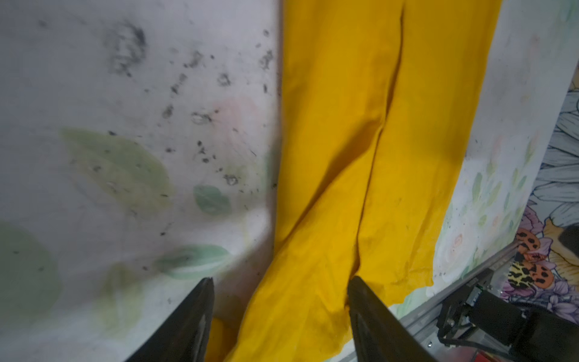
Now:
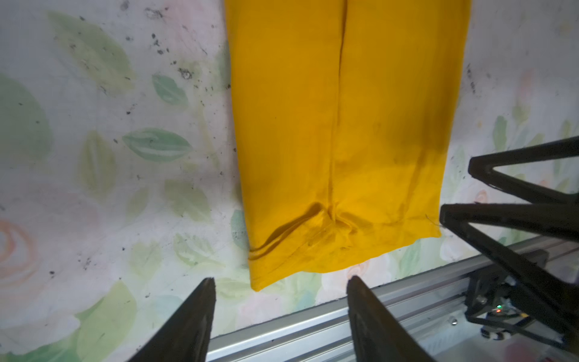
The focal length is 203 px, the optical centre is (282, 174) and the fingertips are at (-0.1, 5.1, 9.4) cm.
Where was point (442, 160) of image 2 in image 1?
[441, 219]
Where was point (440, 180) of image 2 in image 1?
[437, 236]
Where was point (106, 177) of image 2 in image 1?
[131, 310]
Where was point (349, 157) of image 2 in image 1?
[373, 232]
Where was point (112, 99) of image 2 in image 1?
[143, 222]
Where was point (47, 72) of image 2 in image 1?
[59, 205]
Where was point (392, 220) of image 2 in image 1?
[398, 279]
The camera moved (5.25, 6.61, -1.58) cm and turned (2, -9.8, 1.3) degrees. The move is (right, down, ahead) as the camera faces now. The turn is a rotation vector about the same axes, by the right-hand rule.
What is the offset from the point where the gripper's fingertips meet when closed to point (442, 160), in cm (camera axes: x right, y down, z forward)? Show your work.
In image 1: (441, 219)
Lens distortion: small
Corrected for the turn = (441, 219) rotated by (-2, 9.8, -1.3) degrees = (510, 230)
Shift in y = 230 - 160 = 70 px
Pixels from centre = 230 - 174 = 56 px
Depth = (focal length · move down - pixels from centre · move ahead) / shift = (203 · 6.61 - 56 · (-1.58)) / 70 = (1341.83 - (-88.48)) / 70 = 1430.31 / 70 = 20.4 cm
Right of the camera ≈ 16.2 cm
Down from the camera ≈ -1.3 cm
Offset = (right, down, depth) - fingertips = (16.2, -1.3, 20.4) - (-0.1, 5.1, 9.4) = (16.3, -6.4, 11.0) cm
Between the fingers? no
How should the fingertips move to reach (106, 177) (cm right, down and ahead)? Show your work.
In image 1: (131, 310)
Lens distortion: small
Corrected for the turn = (131, 310) rotated by (-2, 9.8, -1.3) degrees = (179, 309)
Shift in y = 309 - 177 = 132 px
Pixels from centre = 309 - 174 = 135 px
Depth = (focal length · move down - pixels from centre · move ahead) / shift = (203 · 6.61 - 135 · (-1.58)) / 132 = (1341.83 - (-213.3)) / 132 = 1555.13 / 132 = 11.8 cm
Right of the camera = (x - centre x) · depth / focal length = (106 - 282) · 11.8 / 203 = -10.2 cm
Down from the camera = (y - centre y) · depth / focal length = (177 - 174) · 11.8 / 203 = 0.2 cm
Offset = (right, down, depth) - fingertips = (-10.2, 0.2, 11.8) - (-0.1, 5.1, 9.4) = (-10.1, -4.9, 2.4) cm
Between the fingers? no
